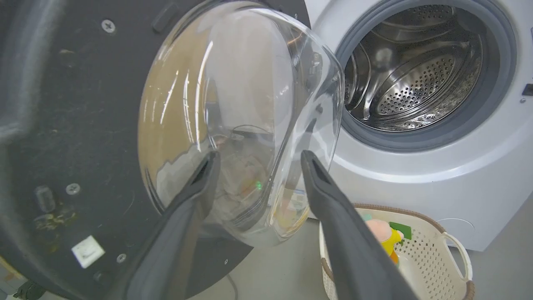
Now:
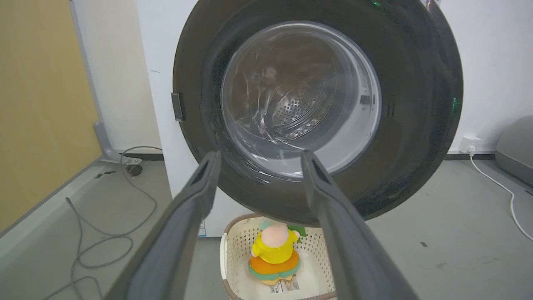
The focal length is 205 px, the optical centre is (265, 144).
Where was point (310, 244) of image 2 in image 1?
[413, 249]
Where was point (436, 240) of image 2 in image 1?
out of view
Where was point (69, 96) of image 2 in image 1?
hidden
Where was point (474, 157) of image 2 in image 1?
out of view
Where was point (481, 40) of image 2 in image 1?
out of view
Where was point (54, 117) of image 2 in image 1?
hidden
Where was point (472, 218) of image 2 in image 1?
out of view
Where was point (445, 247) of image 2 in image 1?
out of view
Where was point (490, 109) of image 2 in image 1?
out of view
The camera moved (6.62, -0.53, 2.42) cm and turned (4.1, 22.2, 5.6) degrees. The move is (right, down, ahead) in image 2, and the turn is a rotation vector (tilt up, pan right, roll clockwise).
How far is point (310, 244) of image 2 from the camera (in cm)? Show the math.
In image 1: (413, 249)
Lens distortion: too large to triangulate
Estimated depth ~ 62.6 cm
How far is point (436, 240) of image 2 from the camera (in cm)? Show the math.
In image 1: out of view, so can't triangulate
Estimated depth ~ 70.4 cm
